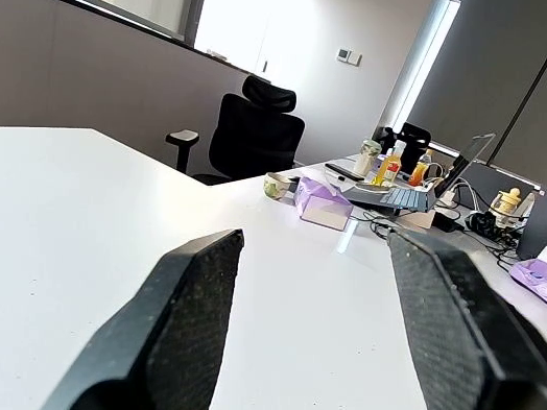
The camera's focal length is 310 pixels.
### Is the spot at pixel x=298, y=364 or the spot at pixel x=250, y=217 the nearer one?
the spot at pixel x=298, y=364

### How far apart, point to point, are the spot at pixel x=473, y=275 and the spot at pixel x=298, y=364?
24.6 centimeters

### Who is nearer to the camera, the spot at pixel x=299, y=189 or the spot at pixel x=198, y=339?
the spot at pixel x=198, y=339

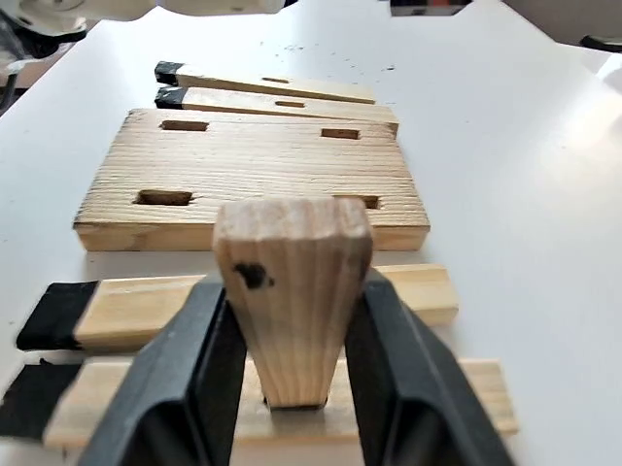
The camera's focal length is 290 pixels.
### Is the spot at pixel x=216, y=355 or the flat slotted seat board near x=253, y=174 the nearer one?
the spot at pixel x=216, y=355

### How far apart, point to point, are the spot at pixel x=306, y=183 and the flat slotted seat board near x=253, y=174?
3.6 centimeters

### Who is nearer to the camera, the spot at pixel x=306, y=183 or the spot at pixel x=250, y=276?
the spot at pixel x=250, y=276

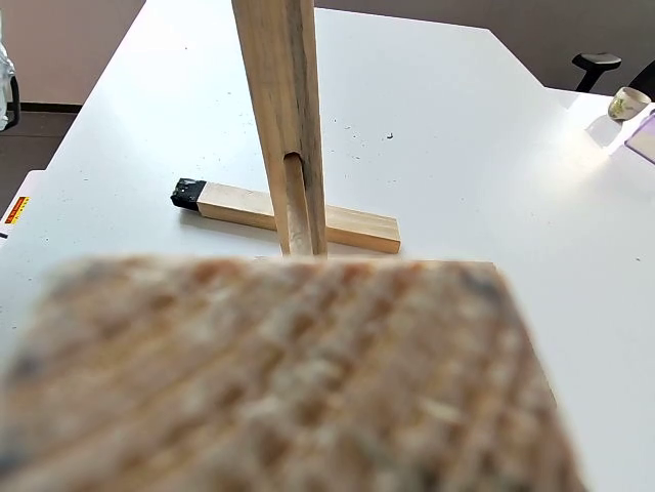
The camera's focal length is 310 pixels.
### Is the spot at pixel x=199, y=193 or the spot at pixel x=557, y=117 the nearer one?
the spot at pixel x=199, y=193

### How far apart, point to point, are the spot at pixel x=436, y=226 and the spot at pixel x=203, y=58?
42.6 centimeters

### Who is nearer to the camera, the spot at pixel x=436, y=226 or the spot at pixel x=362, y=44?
the spot at pixel x=436, y=226

